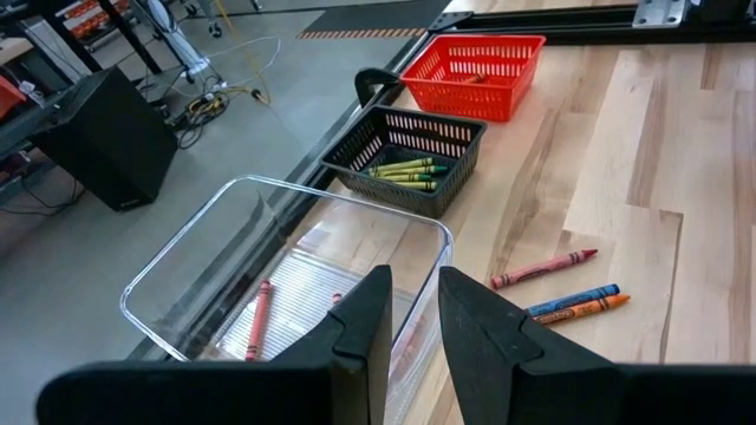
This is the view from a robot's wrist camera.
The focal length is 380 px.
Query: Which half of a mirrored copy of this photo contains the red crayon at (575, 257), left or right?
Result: left
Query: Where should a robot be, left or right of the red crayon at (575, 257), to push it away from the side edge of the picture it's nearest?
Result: right
